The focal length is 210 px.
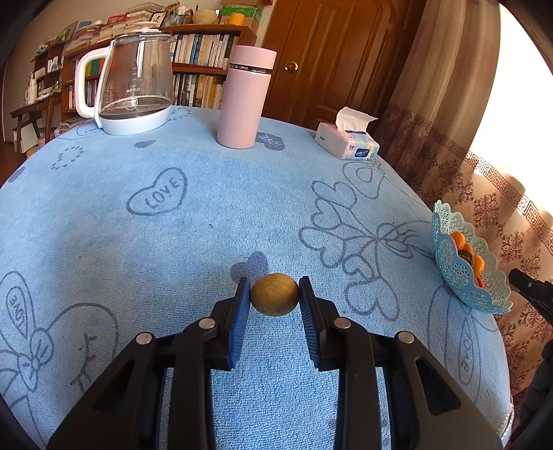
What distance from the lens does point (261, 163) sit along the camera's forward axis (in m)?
0.283

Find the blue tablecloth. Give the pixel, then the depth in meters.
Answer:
[172, 242], 0.156 meters

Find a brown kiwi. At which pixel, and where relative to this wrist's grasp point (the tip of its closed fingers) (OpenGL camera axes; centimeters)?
(274, 294), offset (0.0, 0.0, 2.0)

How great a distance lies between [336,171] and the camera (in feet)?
1.089

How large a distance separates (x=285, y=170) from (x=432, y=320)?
0.265m

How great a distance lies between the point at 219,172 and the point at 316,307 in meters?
0.202

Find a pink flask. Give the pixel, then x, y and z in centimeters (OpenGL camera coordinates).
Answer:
(245, 97), at (-3.9, 18.2, -25.4)

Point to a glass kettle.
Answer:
(133,83)

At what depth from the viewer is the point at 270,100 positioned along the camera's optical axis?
3.620 ft

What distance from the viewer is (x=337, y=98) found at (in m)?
1.047

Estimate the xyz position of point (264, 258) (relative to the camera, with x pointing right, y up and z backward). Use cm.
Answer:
(-0.8, -2.4, -17.2)

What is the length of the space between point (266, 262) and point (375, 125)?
1.233m

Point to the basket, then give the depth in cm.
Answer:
(449, 263), 18.4 cm

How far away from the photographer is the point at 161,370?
0.196 feet

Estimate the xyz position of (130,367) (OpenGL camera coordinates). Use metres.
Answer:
(-0.050, -0.049, -0.050)

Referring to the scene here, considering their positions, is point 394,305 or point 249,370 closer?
point 249,370

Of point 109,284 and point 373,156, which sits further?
point 373,156

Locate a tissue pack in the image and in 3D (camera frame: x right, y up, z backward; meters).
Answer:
(347, 140), at (0.140, 0.169, -0.365)

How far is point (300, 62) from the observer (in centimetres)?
93.4

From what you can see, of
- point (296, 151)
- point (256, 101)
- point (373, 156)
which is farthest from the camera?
point (373, 156)

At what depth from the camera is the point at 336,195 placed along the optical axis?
0.900 feet

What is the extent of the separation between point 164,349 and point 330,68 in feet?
4.424

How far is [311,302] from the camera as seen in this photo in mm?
94
